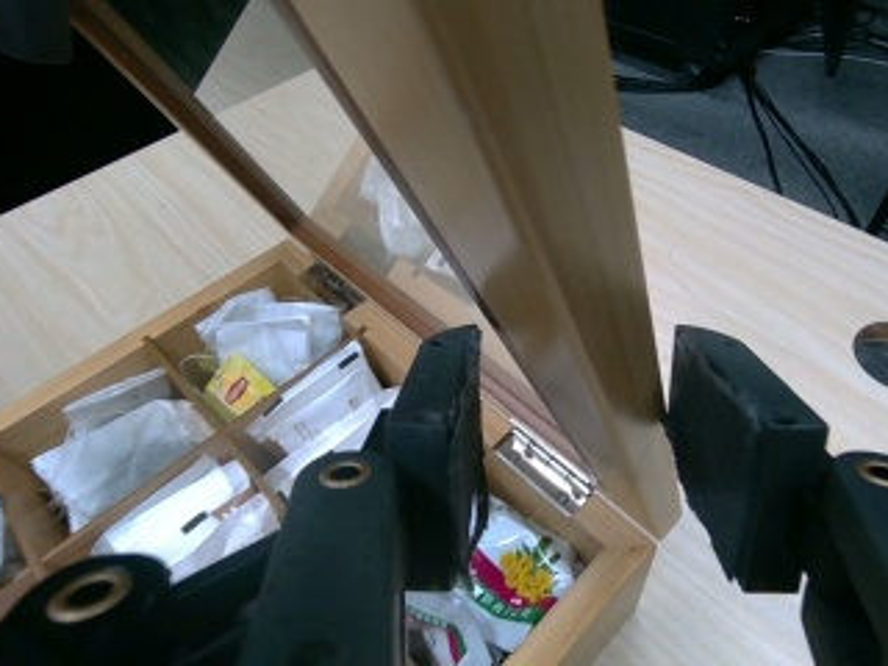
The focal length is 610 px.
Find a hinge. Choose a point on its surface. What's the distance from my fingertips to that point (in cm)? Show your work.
Where the fingertips would meet: at (570, 367), depth ≈ 11.2 cm
Hinge: at (525, 450), depth ≈ 22.2 cm
Forward = object depth - fingertip depth = 22.2 - 11.2 = 11.0 cm
Right of the fingertips ≈ -0.8 cm
Down from the fingertips ≈ 3.7 cm
Total distance = sqrt(forward^2 + right^2 + down^2) = sqrt(11.0^2 + (-0.8)^2 + 3.7^2) = 11.6 cm
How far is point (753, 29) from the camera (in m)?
1.63
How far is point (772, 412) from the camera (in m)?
0.07
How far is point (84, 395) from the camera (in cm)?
25.5
